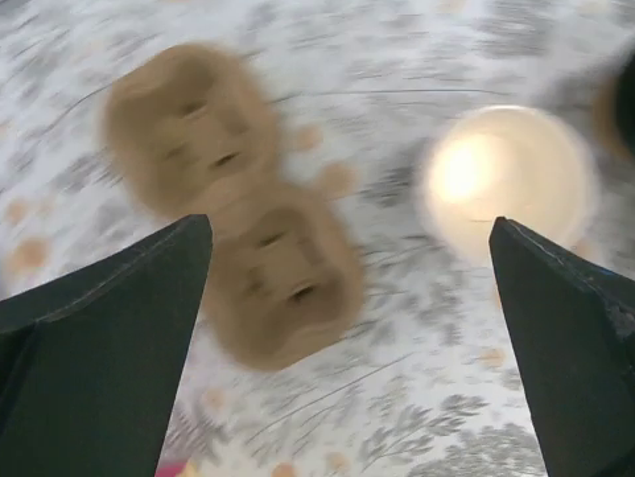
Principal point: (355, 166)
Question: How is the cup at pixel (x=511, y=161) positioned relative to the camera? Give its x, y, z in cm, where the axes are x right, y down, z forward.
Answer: (8.3, -0.2, 27.5)

